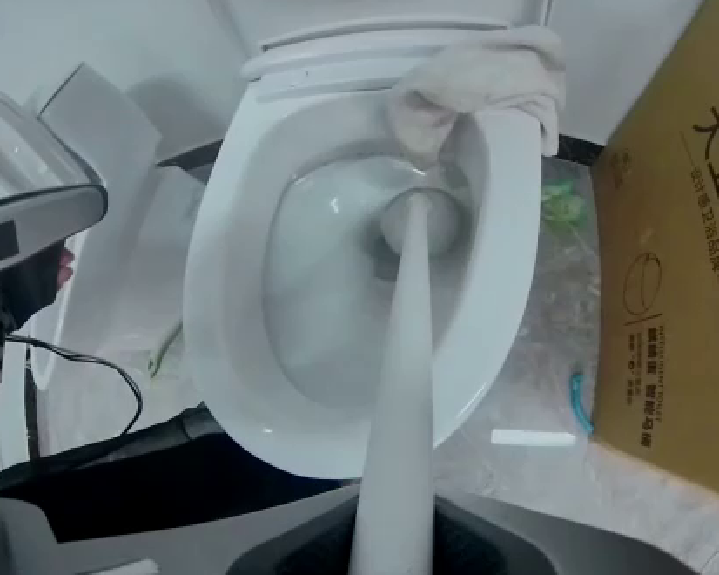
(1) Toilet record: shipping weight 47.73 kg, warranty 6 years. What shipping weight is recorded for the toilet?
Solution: 47.73 kg
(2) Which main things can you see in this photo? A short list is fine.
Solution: Toilet, white cloth, long white rod, cardboard box, black cable
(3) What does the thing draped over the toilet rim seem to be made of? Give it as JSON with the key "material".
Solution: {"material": "fabric"}
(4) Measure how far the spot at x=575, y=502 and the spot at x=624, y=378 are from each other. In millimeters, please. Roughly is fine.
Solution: 349 mm
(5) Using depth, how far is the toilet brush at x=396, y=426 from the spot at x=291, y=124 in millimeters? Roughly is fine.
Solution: 367 mm
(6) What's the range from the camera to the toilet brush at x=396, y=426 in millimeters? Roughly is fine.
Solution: 84 mm
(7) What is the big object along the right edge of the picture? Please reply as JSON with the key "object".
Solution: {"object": "cardboard box"}
